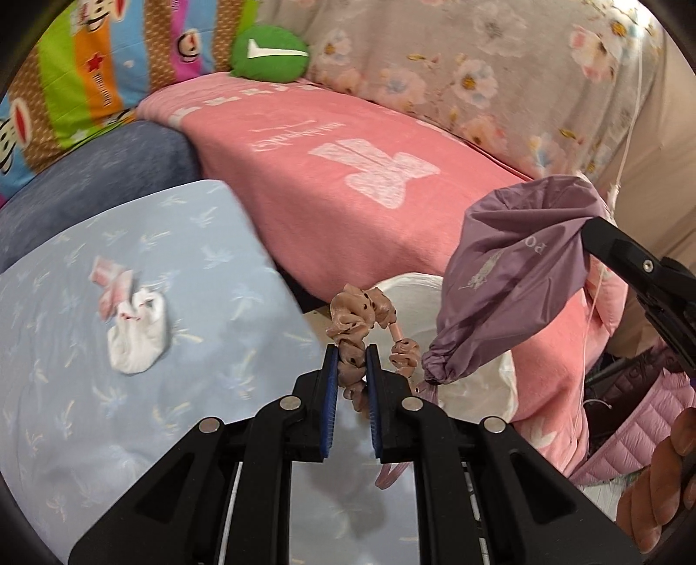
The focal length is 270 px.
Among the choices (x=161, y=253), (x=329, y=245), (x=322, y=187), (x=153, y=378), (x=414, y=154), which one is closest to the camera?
(x=153, y=378)

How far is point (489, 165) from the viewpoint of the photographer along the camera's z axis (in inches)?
28.53

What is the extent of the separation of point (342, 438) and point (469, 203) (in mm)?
504

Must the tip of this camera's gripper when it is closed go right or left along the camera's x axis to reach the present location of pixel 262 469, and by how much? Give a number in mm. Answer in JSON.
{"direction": "left", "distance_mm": 22}

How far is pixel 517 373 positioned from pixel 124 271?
0.647 m

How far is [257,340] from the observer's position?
0.908ft

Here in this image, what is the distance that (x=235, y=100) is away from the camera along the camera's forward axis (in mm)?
620

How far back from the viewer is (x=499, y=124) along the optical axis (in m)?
0.688

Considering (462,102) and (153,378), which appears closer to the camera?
(153,378)

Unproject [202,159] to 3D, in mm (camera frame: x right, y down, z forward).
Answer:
(-400, -329, 567)

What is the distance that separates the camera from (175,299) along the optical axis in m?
0.274

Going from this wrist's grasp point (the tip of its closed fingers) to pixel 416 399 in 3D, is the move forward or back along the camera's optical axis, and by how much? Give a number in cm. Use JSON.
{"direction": "back", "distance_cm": 5.0}

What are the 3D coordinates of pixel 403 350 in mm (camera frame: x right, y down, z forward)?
(26, 34, 134)

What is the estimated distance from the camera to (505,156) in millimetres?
758

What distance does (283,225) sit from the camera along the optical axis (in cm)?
51.3

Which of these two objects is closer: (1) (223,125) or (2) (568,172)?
(1) (223,125)

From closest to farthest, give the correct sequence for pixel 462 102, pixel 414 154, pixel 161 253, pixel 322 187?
1. pixel 161 253
2. pixel 322 187
3. pixel 414 154
4. pixel 462 102

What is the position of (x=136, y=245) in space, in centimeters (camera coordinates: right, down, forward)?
(-32.7, -5.8, 30.0)

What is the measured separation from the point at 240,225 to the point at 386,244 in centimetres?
22.8

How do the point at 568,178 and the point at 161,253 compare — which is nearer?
the point at 568,178

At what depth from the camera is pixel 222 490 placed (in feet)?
0.165

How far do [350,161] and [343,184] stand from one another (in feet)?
0.323

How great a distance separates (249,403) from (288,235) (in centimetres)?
36.1

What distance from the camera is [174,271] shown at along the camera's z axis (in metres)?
0.297

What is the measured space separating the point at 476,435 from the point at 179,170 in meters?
0.828

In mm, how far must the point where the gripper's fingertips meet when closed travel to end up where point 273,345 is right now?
175

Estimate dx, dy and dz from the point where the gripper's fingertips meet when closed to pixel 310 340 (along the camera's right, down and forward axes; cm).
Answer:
(-4.9, 2.9, 16.4)
